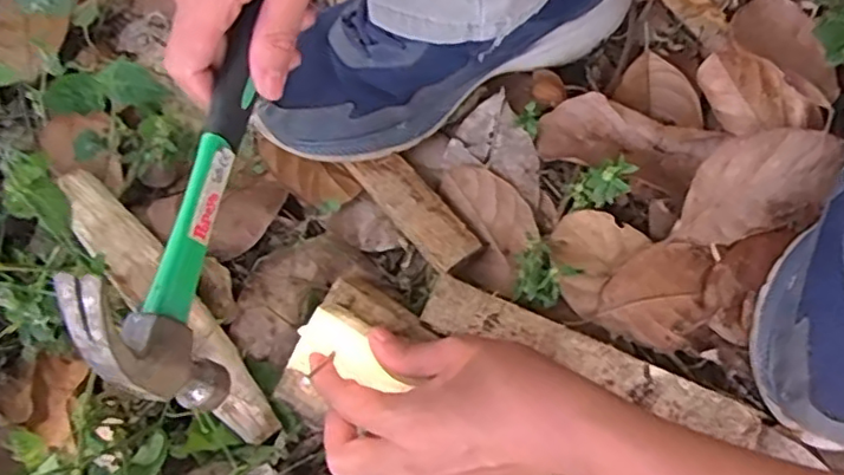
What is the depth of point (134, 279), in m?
0.428
